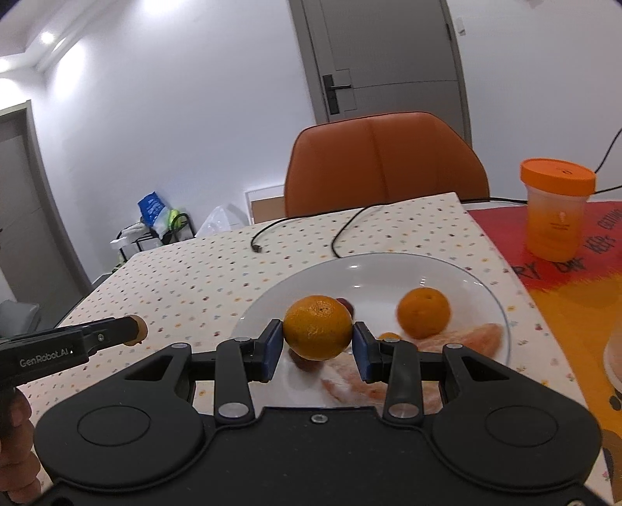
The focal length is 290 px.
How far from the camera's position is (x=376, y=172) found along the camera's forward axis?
654 millimetres

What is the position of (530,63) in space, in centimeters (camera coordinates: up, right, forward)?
(68.6, 73.8, 64.5)

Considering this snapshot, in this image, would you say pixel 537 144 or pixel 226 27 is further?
pixel 226 27

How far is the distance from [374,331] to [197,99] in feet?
5.992

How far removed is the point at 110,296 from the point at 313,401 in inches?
17.27

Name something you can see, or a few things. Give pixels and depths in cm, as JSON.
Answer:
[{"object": "plate", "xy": [388, 268], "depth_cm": 27.2}, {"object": "orange", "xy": [317, 327], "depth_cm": 12.5}, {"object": "orange-lidded jar", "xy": [556, 208], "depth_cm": 23.6}]

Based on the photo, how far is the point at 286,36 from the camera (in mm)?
1285

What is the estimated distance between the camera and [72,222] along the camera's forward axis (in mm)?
1993

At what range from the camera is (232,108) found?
1.521 metres

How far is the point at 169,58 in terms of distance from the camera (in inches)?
53.47

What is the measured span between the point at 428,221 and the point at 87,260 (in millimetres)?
2969

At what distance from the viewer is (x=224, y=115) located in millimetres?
1545

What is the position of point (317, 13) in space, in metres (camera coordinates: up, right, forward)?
(1.353, -0.019, 1.188)

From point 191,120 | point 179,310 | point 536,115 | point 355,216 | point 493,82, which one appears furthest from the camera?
point 191,120

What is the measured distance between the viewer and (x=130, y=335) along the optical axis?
0.167m

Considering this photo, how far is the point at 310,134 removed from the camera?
2.021ft

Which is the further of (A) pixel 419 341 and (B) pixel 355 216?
(B) pixel 355 216

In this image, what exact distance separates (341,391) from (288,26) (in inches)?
69.60
